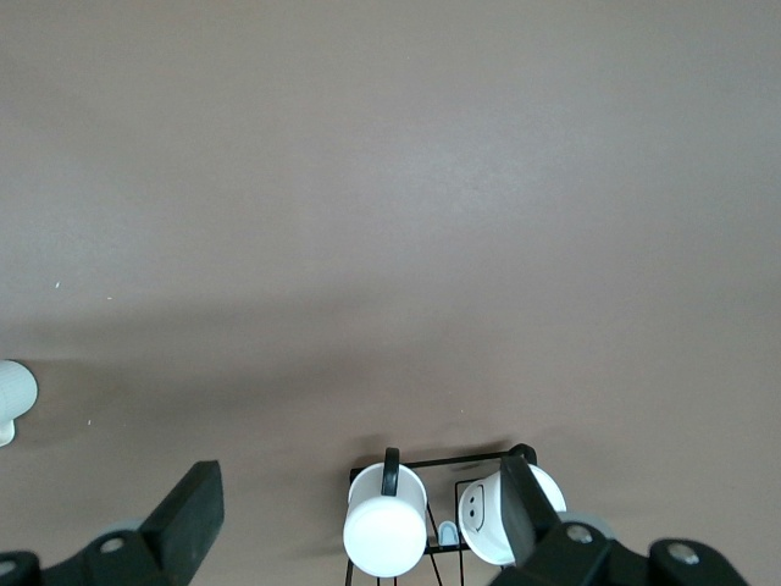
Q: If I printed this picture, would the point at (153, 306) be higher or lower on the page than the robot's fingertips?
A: higher
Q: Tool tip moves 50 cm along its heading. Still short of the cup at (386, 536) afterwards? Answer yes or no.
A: no
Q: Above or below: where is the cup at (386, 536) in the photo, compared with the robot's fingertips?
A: below
